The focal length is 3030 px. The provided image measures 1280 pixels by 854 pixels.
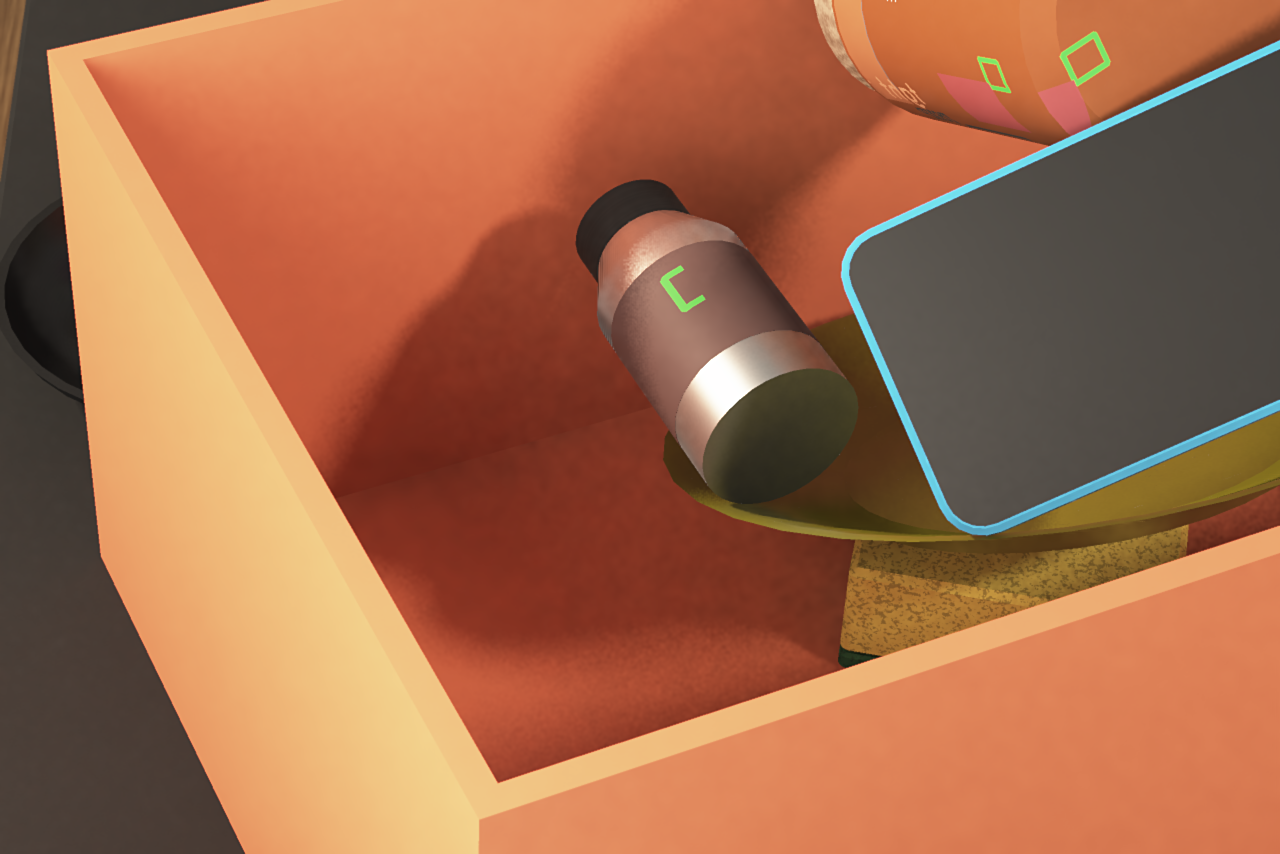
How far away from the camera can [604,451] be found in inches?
34.43

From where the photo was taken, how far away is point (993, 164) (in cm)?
88.8

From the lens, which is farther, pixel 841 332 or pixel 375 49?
pixel 841 332

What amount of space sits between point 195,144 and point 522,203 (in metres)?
0.101

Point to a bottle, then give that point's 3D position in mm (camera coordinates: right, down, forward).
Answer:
[714,345], at (18, -20, 732)

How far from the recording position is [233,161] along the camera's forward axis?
2.500ft

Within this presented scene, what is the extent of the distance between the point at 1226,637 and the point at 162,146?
0.291m

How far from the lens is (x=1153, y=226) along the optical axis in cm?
67.7

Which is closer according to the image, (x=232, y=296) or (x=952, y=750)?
(x=952, y=750)

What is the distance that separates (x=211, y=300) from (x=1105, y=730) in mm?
212

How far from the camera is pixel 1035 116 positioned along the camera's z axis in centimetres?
70.1

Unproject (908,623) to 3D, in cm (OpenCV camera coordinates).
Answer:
(7.1, 5.2, 79.8)

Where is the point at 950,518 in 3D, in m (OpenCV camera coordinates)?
(0.070, 0.021, 0.685)

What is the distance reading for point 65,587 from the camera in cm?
82.9

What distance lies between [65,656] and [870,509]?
220mm

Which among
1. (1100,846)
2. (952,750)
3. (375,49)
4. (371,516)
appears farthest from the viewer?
(371,516)

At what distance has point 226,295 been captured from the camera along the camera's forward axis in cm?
78.9

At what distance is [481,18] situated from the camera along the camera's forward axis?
768 millimetres
